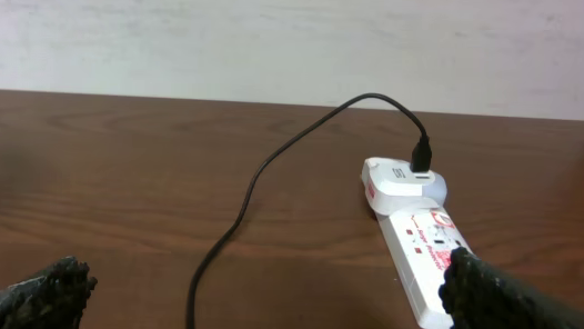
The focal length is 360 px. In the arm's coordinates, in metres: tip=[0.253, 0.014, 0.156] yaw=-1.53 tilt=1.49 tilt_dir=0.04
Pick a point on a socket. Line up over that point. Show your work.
Socket: pixel (415, 253)
Going straight down, the gripper lands: below the picture
Error right in the picture ≈ 0.134 m
Error up in the picture ≈ 0.156 m
Picture right, in the arm's axes = (cos(yaw), sin(yaw)) = (cos(-1.53), sin(-1.53)) = (0.041, -0.999)
Picture up, in the arm's axes = (-sin(yaw), cos(yaw)) = (0.999, 0.041)
Move = error right × picture right + error up × picture up = 0.134 × (0.041, -0.999) + 0.156 × (0.999, 0.041) = (0.161, -0.127) m
Target = tip + move = (0.253, 0.014) + (0.161, -0.127) = (0.414, -0.113) m
Distance to move = √(0.161² + (-0.127)²) = 0.205 m
Lined up to begin with (within 0.02 m)? 0.205 ≥ 0.02, so no
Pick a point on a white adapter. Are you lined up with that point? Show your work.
White adapter: pixel (404, 181)
Going straight down, the gripper lands: below the picture
Error right in the picture ≈ 0.139 m
Error up in the picture ≈ 0.217 m
Picture right, in the arm's axes = (cos(yaw), sin(yaw)) = (cos(-1.53), sin(-1.53)) = (0.041, -0.999)
Picture up, in the arm's axes = (-sin(yaw), cos(yaw)) = (0.999, 0.041)
Move = error right × picture right + error up × picture up = 0.139 × (0.041, -0.999) + 0.217 × (0.999, 0.041) = (0.222, -0.130) m
Target = tip + move = (0.253, 0.014) + (0.222, -0.130) = (0.475, -0.116) m
Distance to move = √(0.222² + (-0.130)²) = 0.257 m
Lined up (within 0.02 m)? 0.257 ≥ 0.02, so no
